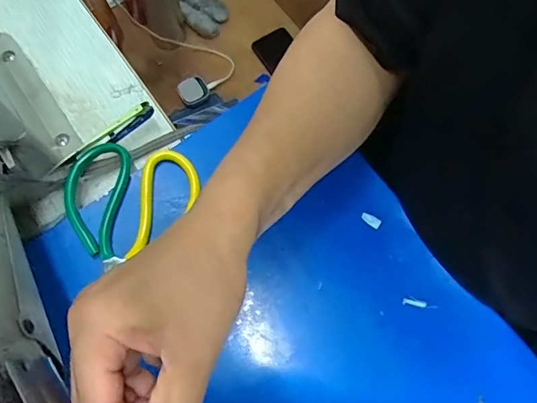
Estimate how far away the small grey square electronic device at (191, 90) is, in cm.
87.8
